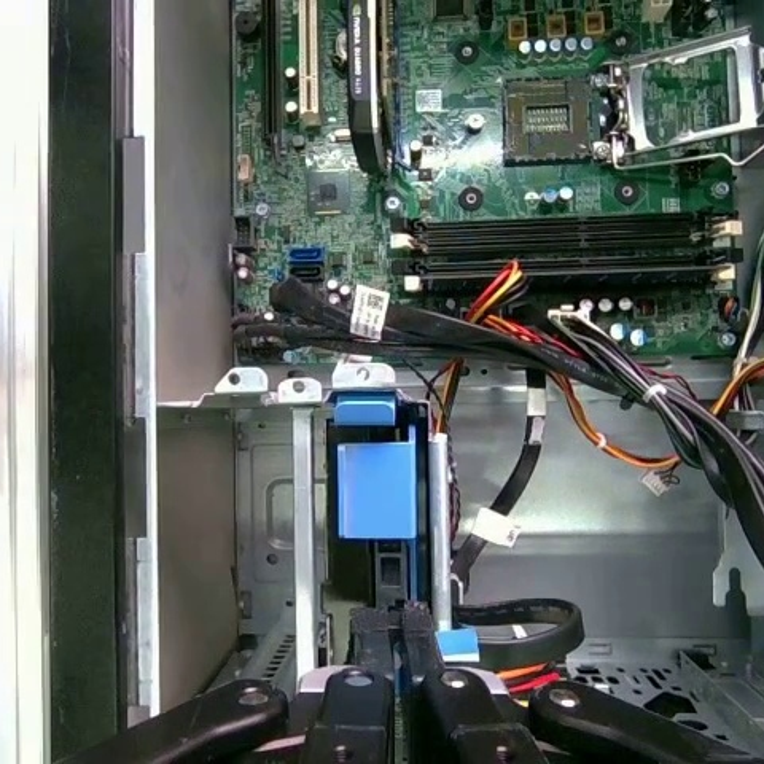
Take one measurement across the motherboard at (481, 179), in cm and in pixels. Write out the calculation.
True size ≈ 24.1 cm
Endpoints: (234, 179), (731, 179)
Apparent size = 731 − 234 = 497 px
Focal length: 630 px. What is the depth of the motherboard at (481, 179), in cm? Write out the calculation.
Distance = focal length × true size ÷ apparent size = 630 × 24.1 ÷ 497 = 30.5 cm
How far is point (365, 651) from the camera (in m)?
0.13
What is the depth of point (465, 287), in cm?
29.5
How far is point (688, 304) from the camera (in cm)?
30.0
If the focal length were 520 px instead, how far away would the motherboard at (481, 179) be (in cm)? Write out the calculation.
Distance = focal length × true size ÷ apparent size = 520 × 24.1 ÷ 497 = 25.2 cm
